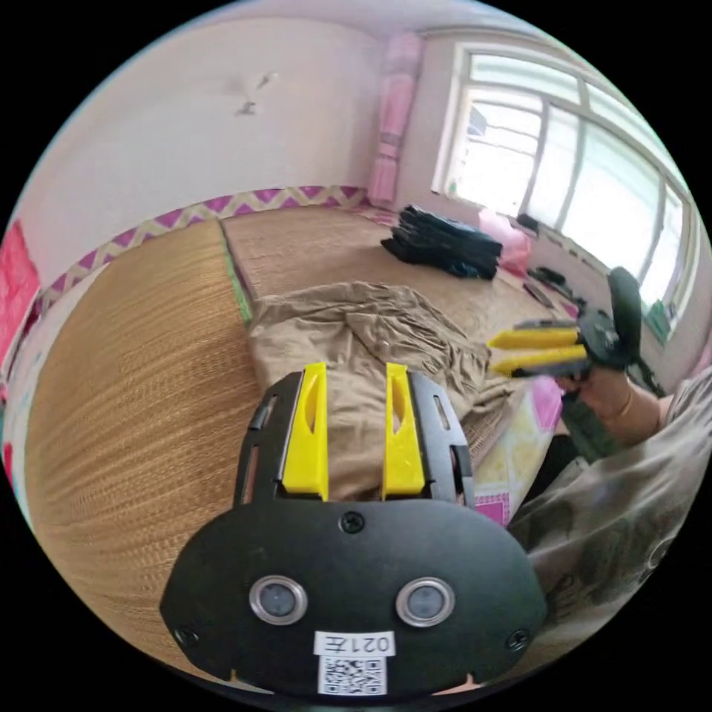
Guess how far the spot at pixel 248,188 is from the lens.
5.2 feet

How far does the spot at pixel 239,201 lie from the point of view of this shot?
5.3 feet

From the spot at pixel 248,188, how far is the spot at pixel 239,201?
0.5 feet

